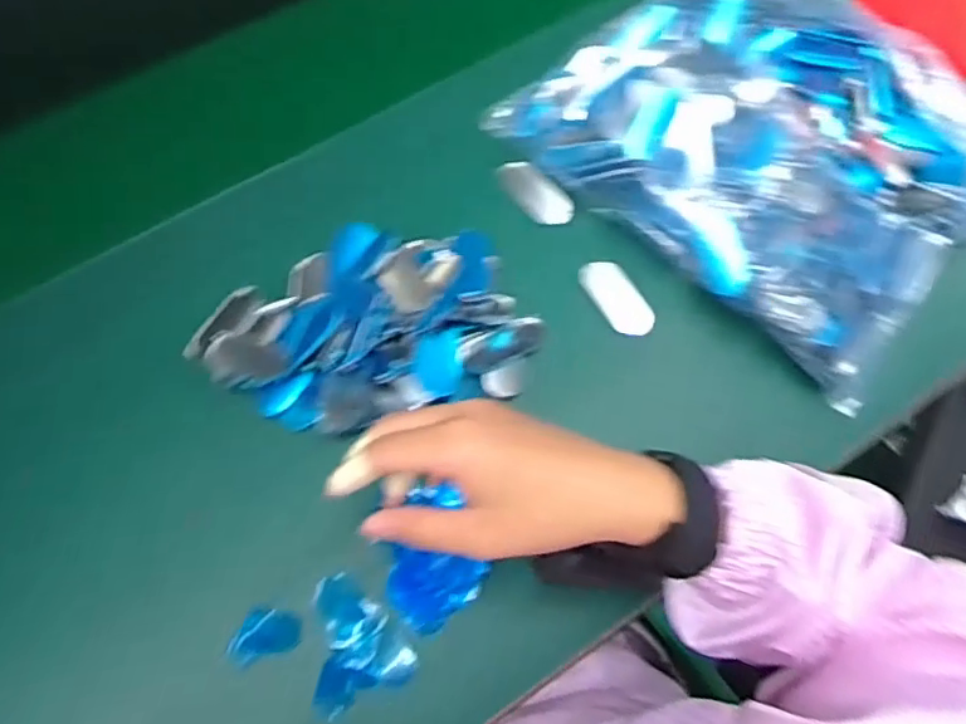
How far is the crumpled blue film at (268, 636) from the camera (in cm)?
42.5
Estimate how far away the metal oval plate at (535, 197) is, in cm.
52.7
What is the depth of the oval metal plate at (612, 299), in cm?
50.1
